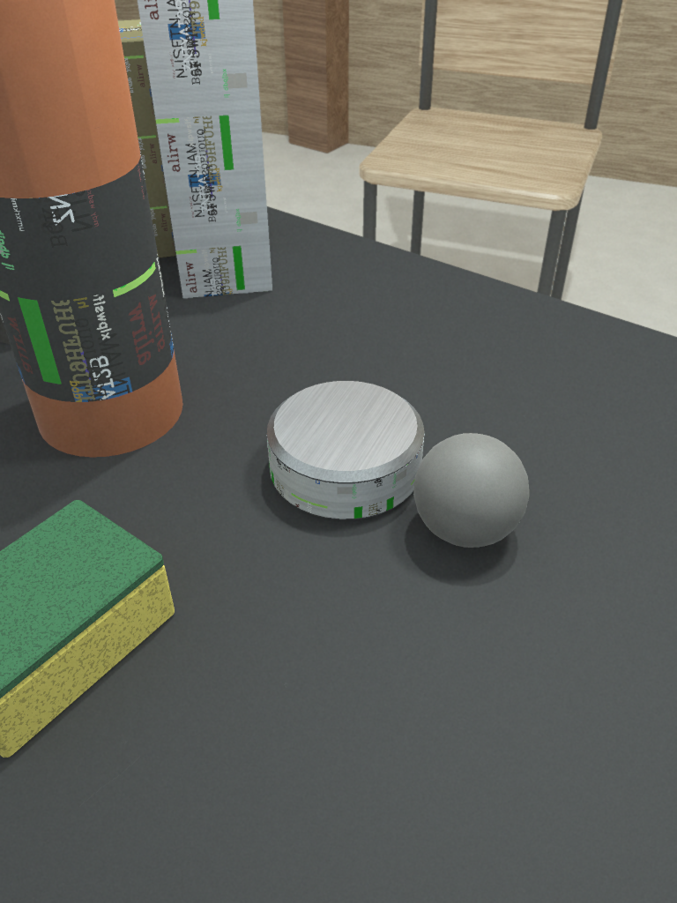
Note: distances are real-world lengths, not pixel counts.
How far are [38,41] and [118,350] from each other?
5.90 inches

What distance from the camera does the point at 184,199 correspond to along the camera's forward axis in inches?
21.26

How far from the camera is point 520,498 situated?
370 mm

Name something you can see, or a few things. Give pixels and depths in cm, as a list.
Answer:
- ball [471,490]: 36.2 cm

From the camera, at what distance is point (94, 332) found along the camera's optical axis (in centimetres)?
40.2

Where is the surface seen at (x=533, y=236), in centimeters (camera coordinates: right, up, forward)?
(58.7, 64.5, 234.9)

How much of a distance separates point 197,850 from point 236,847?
0.57 inches

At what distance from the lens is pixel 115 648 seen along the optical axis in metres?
0.340

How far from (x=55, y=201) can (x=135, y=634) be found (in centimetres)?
19.9

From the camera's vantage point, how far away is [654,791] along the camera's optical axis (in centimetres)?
30.3

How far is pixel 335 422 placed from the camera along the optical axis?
0.420 metres

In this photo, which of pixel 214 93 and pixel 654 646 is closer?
pixel 654 646

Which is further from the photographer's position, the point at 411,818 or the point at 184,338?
the point at 184,338

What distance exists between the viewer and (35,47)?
31.5cm

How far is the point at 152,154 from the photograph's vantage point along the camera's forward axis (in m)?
0.585

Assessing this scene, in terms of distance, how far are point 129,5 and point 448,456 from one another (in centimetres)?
316.4

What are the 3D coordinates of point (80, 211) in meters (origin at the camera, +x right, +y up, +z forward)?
(-0.119, 0.111, 0.362)

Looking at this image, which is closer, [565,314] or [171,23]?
[171,23]
